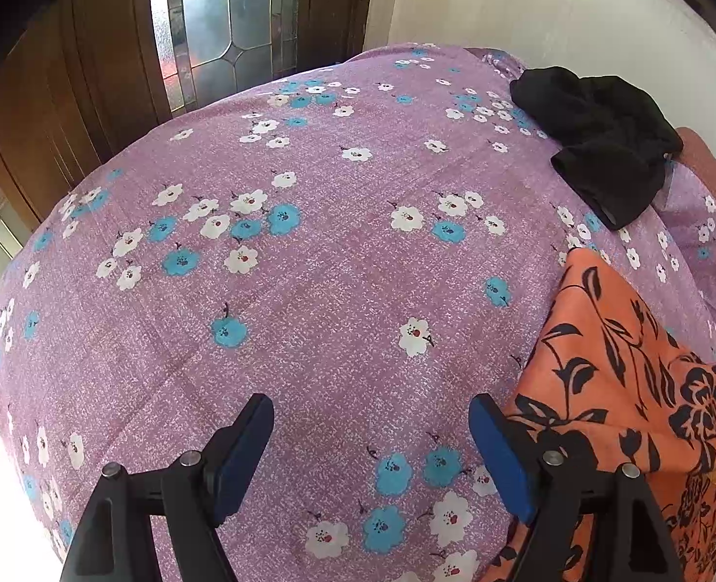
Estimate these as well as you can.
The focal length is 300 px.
Between the spot at pixel (x=307, y=428) and the spot at pixel (x=178, y=198), the lens is nearest to the spot at pixel (x=307, y=428).
From where the picture was taken, the spot at pixel (x=550, y=170) is about 0.265 metres away.
The spot at pixel (x=197, y=487) has a depth from the camera of 0.057 metres.
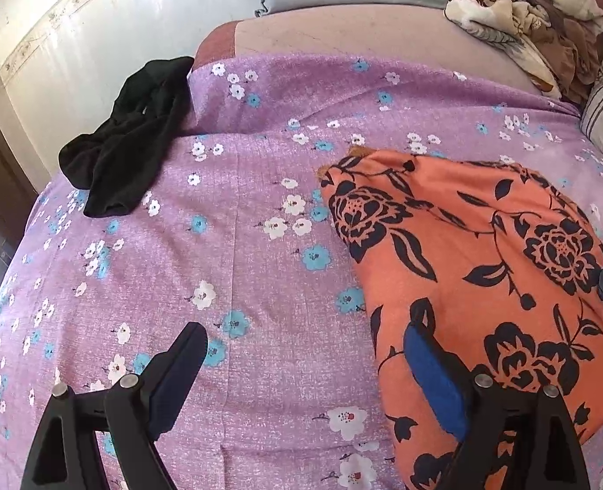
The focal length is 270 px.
Between the purple flowered bedsheet seen at (x=238, y=257) and the black garment seen at (x=127, y=138), the lens is nearest to the purple flowered bedsheet.
From where the picture was taken, the spot at pixel (x=81, y=279) is about 0.244 metres away.
The spot at pixel (x=376, y=160) has a depth from the camera of 0.208 metres.
